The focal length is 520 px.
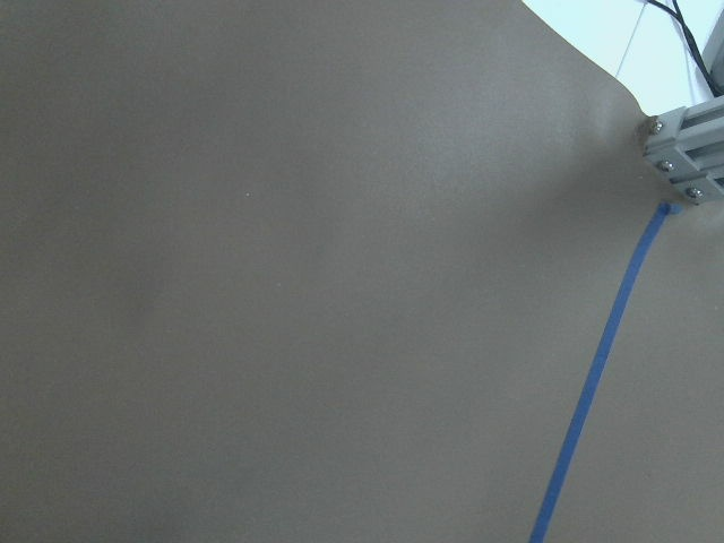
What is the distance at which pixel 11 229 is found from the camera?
214 mm

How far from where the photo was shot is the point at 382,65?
28.3cm

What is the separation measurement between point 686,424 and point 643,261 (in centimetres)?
11.8

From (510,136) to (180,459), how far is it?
25.0 centimetres

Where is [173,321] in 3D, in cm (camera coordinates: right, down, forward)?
(-8.5, 2.2, 23.6)

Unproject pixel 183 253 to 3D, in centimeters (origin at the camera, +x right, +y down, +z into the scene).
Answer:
(-8.1, -0.9, 23.9)

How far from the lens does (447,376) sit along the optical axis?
290mm

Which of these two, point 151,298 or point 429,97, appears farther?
point 429,97

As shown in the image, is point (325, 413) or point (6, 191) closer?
point (6, 191)

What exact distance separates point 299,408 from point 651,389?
24.3 centimetres

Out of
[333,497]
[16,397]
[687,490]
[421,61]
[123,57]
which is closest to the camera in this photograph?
[16,397]

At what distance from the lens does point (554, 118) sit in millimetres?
328

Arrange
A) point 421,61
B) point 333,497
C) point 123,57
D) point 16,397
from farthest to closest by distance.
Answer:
point 421,61 > point 333,497 > point 123,57 > point 16,397

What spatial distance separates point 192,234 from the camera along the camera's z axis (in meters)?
0.24

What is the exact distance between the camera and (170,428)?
0.767ft

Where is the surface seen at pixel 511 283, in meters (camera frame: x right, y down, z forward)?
(0.088, 0.006, 0.310)

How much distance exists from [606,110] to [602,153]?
30mm

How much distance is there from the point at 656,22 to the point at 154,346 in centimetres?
55.7

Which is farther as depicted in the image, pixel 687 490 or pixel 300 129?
pixel 687 490

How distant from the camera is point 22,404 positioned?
21.2 centimetres

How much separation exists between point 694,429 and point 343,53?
0.34 m

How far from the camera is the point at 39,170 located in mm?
218

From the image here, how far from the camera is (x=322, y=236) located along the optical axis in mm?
265
